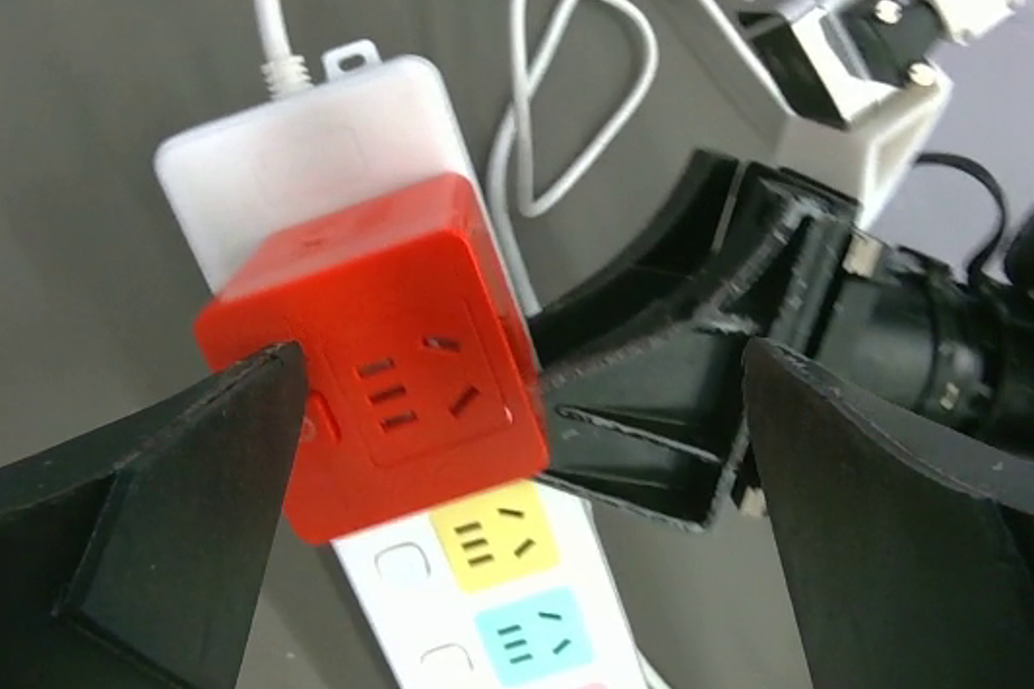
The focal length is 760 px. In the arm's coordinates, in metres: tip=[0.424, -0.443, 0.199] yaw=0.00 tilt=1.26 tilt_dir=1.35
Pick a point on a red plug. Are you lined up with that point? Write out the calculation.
Red plug: pixel (381, 358)
Going straight down, the gripper lands at: (507, 362)
Gap right in the image ≈ -0.022 m
Gap up in the image ≈ 0.000 m
Image right, in the arm's axes = (cos(yaw), sin(yaw)) = (cos(0.00), sin(0.00)) = (1.000, 0.000)
Image up, in the arm's axes = (-sin(yaw), cos(yaw)) = (0.000, 1.000)
Move = gap right · image right + gap up · image up = -0.022 · (1.000, 0.000) + 0.000 · (0.000, 1.000) = (-0.022, 0.000) m
Goal = tip + move = (0.424, -0.443) + (-0.022, 0.000) = (0.402, -0.443) m
Distance to move = √((-0.022)² + 0.000²) = 0.022 m
Lined up (within 0.02 m)? 0.022 ≥ 0.02, so no
